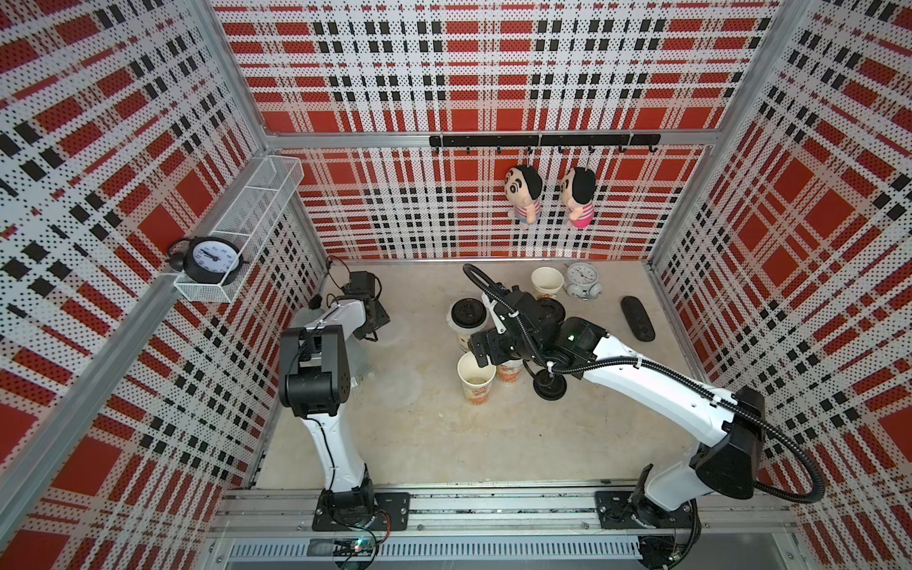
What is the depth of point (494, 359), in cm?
65.5
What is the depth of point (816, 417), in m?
0.68
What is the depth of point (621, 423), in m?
0.88
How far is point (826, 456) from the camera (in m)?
0.67
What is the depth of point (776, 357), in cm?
77.4
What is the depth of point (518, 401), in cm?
91.5
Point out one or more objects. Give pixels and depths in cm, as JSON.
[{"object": "aluminium base rail", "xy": [776, 523], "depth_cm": 73.5}]
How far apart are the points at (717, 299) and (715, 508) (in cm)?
51.8
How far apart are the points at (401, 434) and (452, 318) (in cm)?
31.5
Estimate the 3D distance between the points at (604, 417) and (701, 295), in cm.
48.6
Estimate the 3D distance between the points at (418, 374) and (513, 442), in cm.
31.2
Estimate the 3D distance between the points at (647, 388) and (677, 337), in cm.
72.6
